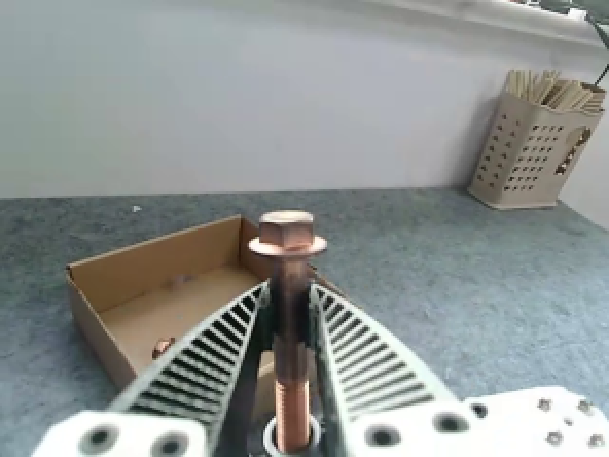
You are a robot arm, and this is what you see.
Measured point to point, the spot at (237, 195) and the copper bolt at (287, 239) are 43.4 centimetres apart.
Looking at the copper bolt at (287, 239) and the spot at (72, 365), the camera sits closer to the copper bolt at (287, 239).
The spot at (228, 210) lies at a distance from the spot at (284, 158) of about 10.0 centimetres.
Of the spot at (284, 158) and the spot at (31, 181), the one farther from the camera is the spot at (284, 158).
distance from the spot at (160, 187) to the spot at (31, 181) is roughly 12.6 centimetres
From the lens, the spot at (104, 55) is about 40.3 centimetres away.
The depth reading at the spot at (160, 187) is 49.8 centimetres.
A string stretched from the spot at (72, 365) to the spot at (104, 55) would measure 28.0 centimetres.
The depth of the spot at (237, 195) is 53.6 centimetres.
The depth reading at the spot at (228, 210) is 49.9 centimetres.
